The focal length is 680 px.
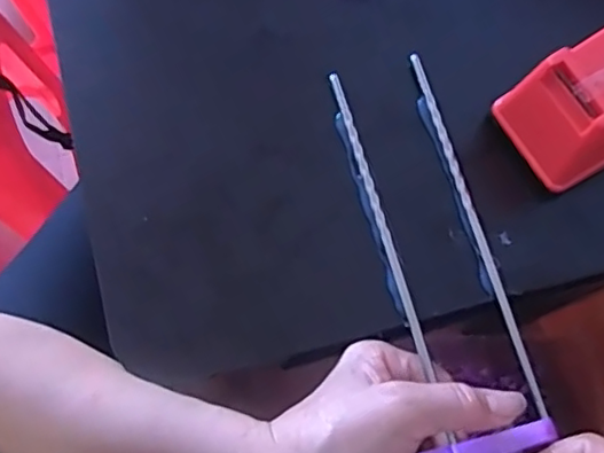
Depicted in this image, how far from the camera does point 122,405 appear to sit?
0.318 metres

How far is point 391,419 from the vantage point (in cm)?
29.3

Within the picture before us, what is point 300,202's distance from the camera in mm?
367

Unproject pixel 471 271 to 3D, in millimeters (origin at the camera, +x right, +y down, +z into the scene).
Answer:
(88, 23, 359)

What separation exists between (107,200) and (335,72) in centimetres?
14.8

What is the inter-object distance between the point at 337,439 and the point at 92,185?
189mm

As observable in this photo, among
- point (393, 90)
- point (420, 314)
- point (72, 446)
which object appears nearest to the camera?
point (72, 446)

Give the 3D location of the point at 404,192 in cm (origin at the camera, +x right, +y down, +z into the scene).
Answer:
(5.5, -1.9, 37.2)

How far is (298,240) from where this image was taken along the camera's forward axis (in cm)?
36.3

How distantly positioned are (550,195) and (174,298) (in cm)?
21.0

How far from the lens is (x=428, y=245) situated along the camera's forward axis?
1.189 ft

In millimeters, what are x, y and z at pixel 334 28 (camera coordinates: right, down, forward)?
(19, -119, 406)

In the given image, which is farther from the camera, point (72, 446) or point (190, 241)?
point (190, 241)

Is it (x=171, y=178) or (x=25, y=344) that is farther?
(x=171, y=178)

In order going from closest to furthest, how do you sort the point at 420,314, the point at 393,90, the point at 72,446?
the point at 72,446 < the point at 420,314 < the point at 393,90

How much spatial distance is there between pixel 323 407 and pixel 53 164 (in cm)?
66.1

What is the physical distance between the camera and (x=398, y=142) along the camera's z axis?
38.2 centimetres

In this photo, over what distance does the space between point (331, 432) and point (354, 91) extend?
0.193 meters

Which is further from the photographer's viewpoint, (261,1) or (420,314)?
(261,1)

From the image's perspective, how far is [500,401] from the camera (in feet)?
1.038

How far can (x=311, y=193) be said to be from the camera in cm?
36.9

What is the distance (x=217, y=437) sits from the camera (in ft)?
1.009

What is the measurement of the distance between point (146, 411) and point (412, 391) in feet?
0.408
